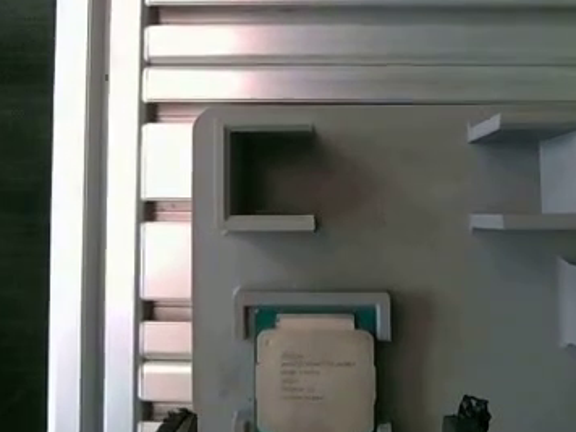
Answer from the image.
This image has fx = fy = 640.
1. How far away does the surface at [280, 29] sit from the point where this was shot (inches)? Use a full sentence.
The distance between the lens and the surface at [280, 29] is 10.1 inches.
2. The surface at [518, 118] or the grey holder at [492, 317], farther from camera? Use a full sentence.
Given the surface at [518, 118] and the grey holder at [492, 317], the farther one from the lens is the grey holder at [492, 317].
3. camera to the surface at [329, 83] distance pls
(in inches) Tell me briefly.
The surface at [329, 83] sits 10.1 inches from the camera.
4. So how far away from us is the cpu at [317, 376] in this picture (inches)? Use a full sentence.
The range from the camera to the cpu at [317, 376] is 9.3 inches.
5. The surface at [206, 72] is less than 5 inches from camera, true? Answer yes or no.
no
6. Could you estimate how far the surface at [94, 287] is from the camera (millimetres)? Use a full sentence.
The camera is separated from the surface at [94, 287] by 263 millimetres.
